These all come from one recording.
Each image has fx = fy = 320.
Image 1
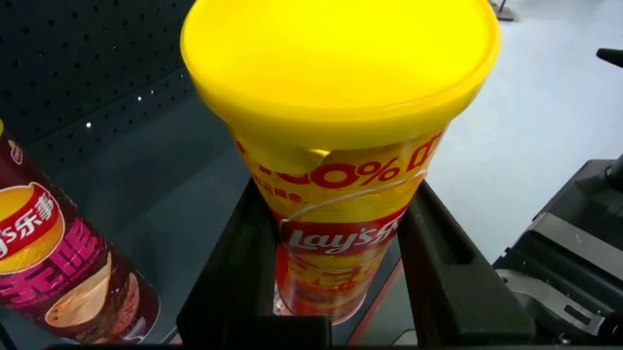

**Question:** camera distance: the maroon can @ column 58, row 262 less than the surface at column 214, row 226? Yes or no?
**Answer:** yes

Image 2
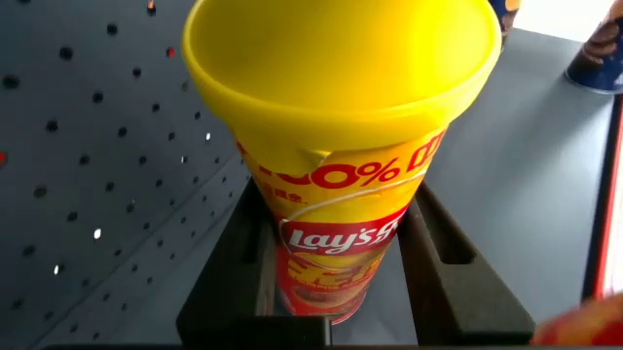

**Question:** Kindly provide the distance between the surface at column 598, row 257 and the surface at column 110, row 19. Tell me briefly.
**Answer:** Around 38.1 cm, point to point.

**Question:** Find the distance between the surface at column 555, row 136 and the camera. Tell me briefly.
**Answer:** Looks like 34.6 cm.

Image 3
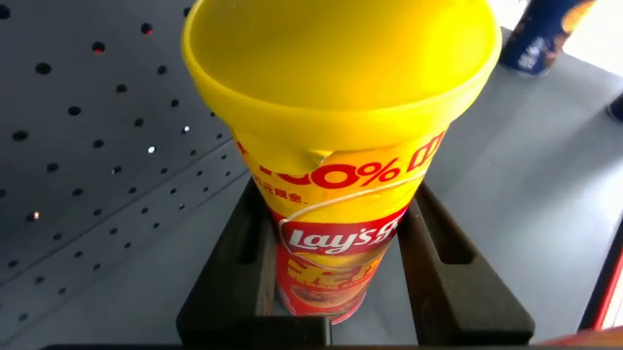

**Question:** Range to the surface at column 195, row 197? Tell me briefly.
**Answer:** Roughly 27.5 cm from the viewpoint.

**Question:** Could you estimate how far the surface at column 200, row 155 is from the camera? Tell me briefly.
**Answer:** Somewhere near 25.1 cm.

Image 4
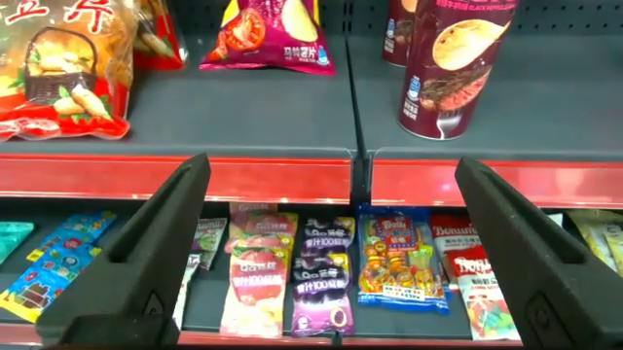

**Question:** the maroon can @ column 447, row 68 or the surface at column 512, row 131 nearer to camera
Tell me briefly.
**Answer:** Closer: the maroon can @ column 447, row 68

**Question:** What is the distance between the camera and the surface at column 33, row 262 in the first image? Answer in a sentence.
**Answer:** The depth is 17.2 cm.

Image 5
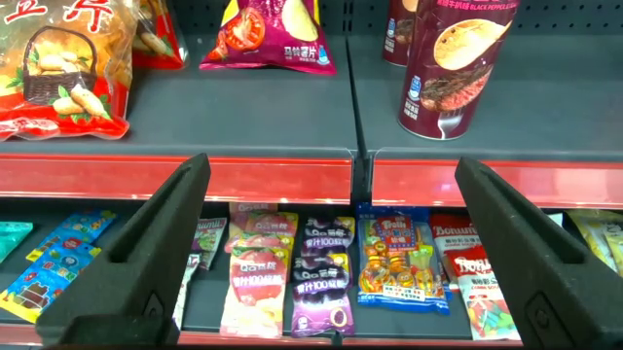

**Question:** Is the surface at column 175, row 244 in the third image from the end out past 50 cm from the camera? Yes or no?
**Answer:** no

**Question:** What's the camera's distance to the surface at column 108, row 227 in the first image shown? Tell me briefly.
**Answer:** Around 34.7 cm.

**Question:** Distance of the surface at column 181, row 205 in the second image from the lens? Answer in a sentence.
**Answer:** It's roughly 25.5 cm from the lens.

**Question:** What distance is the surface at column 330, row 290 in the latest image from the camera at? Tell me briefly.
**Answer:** Roughly 58.8 cm from the viewpoint.

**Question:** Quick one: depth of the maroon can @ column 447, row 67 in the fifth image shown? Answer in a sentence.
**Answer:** That's 24.5 cm.

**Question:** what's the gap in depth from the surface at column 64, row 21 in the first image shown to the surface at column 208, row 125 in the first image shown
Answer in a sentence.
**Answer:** The surface at column 208, row 125 in the first image shown sits 12.0 cm further back.

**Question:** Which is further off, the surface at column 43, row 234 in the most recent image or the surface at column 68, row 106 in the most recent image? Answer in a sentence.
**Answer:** That would be the surface at column 43, row 234 in the most recent image.

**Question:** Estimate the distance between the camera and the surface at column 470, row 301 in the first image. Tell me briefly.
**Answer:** 7.0 cm or so.

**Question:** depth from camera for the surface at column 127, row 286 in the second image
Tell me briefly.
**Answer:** 23.8 cm from the camera.

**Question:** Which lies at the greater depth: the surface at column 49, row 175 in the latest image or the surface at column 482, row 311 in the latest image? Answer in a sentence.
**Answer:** The surface at column 482, row 311 in the latest image sits farther back.

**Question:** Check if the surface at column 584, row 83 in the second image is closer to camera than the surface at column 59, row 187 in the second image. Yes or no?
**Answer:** no

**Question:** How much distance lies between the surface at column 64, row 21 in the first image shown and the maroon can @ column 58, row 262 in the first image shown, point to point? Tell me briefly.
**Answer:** About 29.9 cm.

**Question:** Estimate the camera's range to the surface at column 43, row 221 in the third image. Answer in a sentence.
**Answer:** The camera is 18.7 cm from the surface at column 43, row 221 in the third image.

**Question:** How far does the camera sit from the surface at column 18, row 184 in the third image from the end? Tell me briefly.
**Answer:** Approximately 16.5 cm.

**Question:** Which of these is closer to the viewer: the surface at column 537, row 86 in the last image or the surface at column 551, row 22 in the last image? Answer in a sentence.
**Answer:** The surface at column 537, row 86 in the last image is in front.

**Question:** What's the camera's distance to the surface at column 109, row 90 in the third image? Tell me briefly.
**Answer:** 17.0 cm.

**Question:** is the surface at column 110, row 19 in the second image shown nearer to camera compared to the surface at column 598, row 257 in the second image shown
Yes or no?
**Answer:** yes

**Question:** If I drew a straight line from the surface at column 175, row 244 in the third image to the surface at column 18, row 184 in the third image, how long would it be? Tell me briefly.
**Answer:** 11.9 cm or so.

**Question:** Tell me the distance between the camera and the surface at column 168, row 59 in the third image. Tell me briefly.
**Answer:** About 18.3 cm from the camera.

